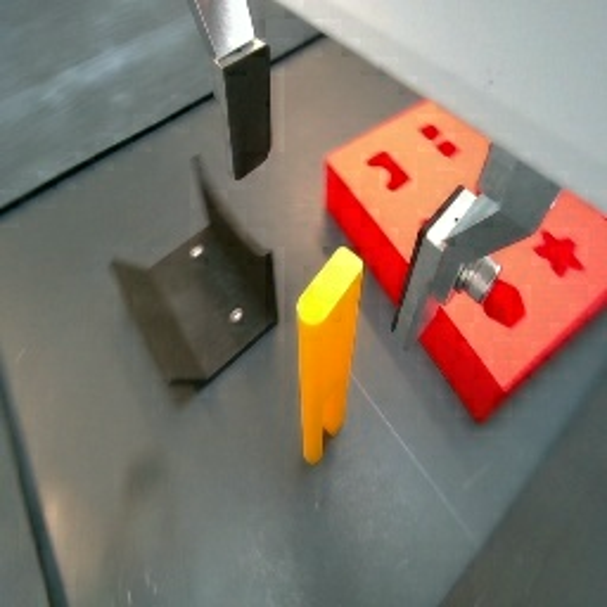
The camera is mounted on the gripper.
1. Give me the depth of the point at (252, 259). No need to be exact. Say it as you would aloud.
Thirteen inches.
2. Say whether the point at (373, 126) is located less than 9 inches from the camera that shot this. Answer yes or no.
No.
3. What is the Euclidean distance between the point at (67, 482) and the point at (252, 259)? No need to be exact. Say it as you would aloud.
Eight inches.
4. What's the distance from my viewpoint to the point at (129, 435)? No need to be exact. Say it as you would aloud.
Twelve inches.
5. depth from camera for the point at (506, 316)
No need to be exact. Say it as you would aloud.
Twelve inches.
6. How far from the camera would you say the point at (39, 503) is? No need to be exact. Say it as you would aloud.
Eleven inches.
